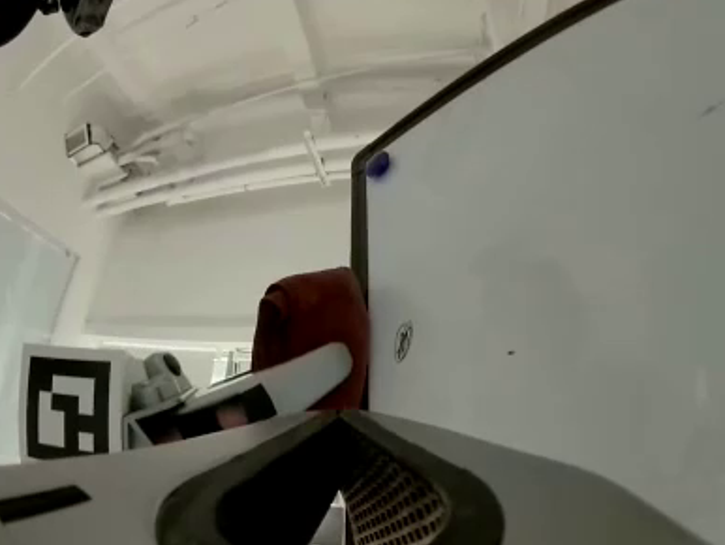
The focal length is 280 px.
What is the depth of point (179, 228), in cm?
203.1
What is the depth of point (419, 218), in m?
0.209
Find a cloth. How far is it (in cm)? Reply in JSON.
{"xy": [307, 320], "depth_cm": 18.4}
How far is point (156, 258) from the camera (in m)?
1.963
